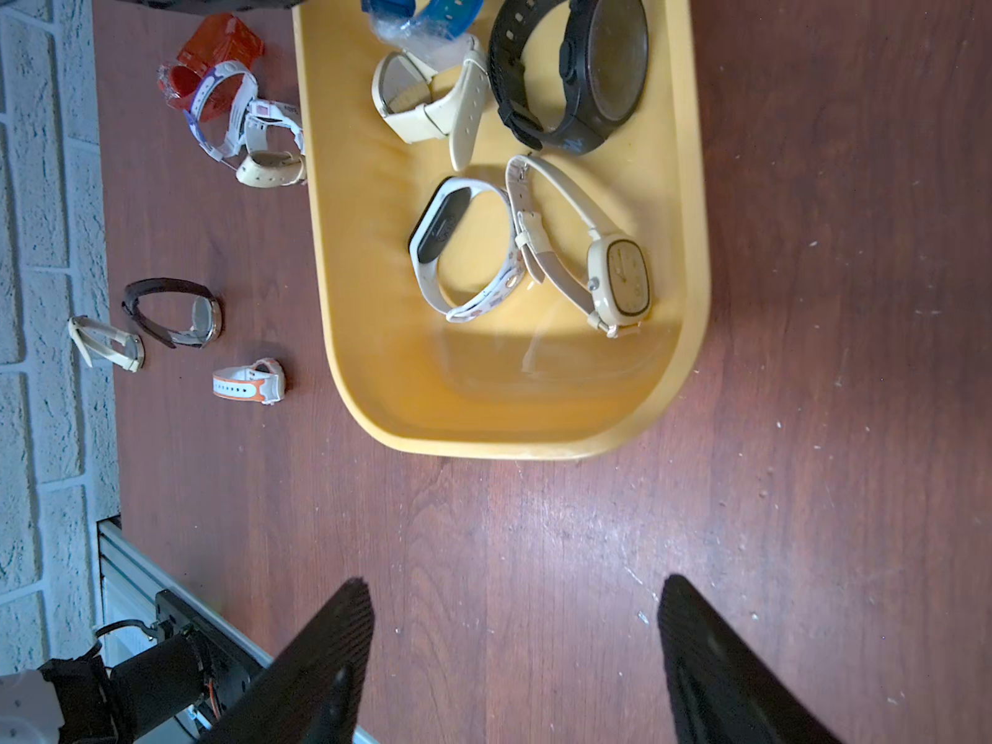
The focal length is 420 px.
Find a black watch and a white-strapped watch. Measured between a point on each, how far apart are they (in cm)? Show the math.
Black watch: pixel (606, 37), depth ≈ 15.8 cm
White-strapped watch: pixel (614, 296), depth ≈ 15.7 cm
Difference across the image ≈ 9.1 cm
Depth difference = 15.8 - 15.7 = 0.1 cm
Straight-line distance = √(difference across the image² + depth difference²) = √(9.1² + 0.1²) = 9.1 cm
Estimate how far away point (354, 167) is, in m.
0.213
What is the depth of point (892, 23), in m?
0.135
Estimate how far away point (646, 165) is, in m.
0.176
